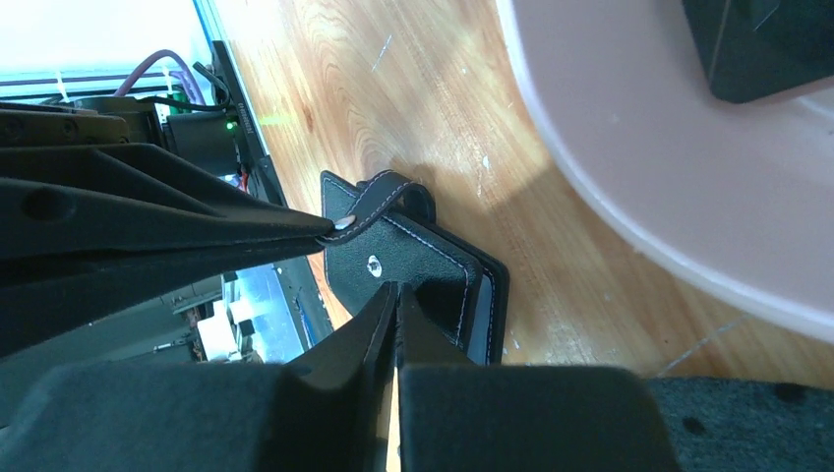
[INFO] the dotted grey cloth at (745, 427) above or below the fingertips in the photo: below
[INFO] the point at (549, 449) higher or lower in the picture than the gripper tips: lower
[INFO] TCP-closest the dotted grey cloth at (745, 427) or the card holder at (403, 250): the card holder
